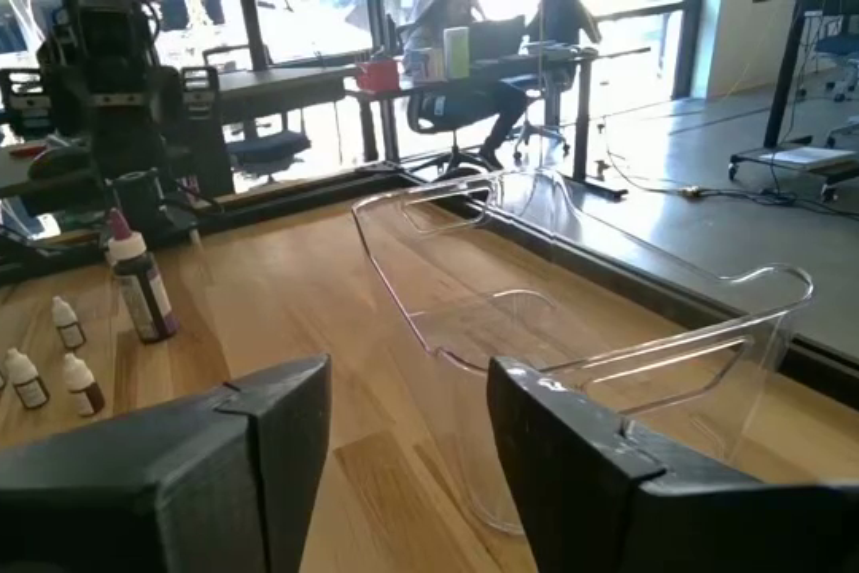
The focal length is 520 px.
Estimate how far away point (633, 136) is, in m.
3.888
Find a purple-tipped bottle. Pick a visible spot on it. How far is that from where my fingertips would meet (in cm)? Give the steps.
Where the fingertips would meet: at (418, 375), depth ≈ 10.9 cm
Purple-tipped bottle: at (137, 271), depth ≈ 42.9 cm
Forward = object depth - fingertip depth = 42.9 - 10.9 = 32.0 cm
Right of the fingertips ≈ -20.4 cm
Down from the fingertips ≈ -3.3 cm
Distance = √(forward² + right² + down²) = √(32.0² + (-20.4)² + (-3.3)²) = 38.1 cm
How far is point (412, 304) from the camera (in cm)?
46.1
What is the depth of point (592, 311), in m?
0.414
